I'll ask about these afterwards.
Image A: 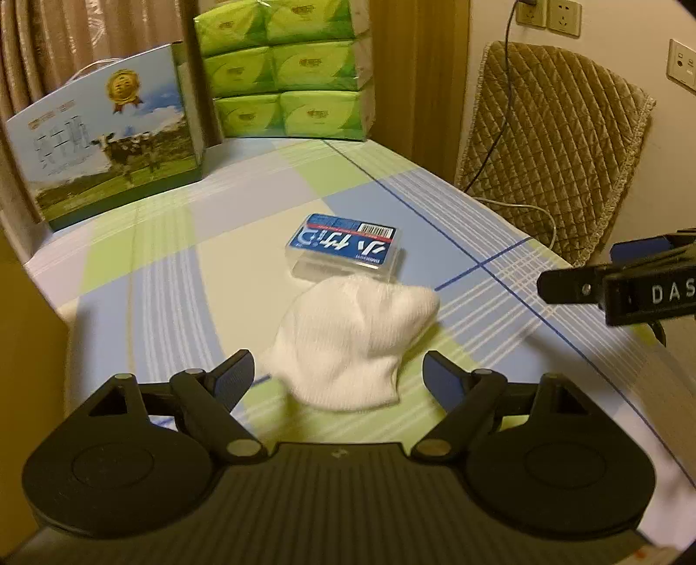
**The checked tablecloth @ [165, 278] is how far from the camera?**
27.5 cm

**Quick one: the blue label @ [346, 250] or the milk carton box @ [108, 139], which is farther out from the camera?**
The milk carton box

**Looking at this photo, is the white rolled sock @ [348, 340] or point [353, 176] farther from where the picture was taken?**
Point [353, 176]

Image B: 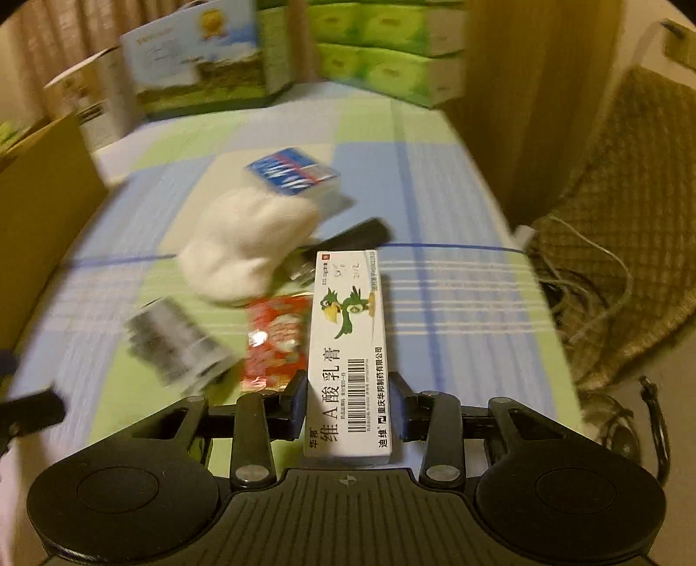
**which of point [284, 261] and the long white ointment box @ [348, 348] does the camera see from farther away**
Point [284, 261]

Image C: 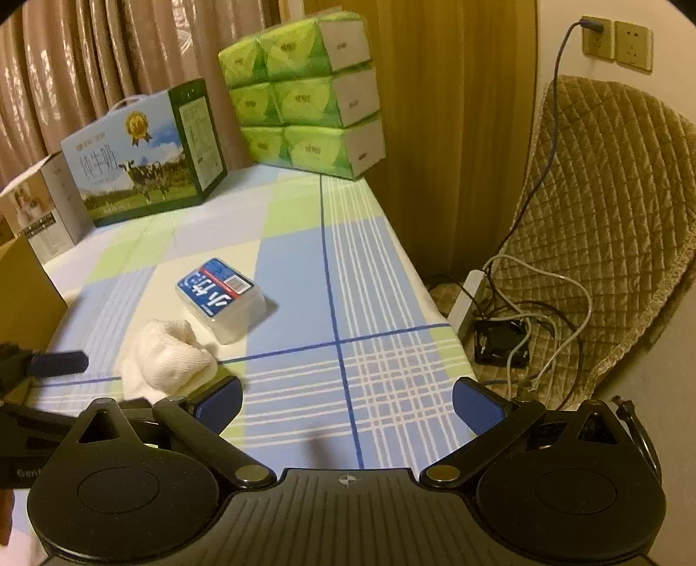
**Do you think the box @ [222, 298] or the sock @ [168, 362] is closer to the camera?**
The sock

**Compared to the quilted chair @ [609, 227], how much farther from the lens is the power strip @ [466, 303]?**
17.3 cm

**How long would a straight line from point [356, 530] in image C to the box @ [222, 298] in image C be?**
24.5 cm

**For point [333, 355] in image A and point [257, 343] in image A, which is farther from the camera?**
Point [257, 343] in image A

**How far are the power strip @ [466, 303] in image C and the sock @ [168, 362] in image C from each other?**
51.9 cm

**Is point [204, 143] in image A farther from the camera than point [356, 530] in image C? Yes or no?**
Yes

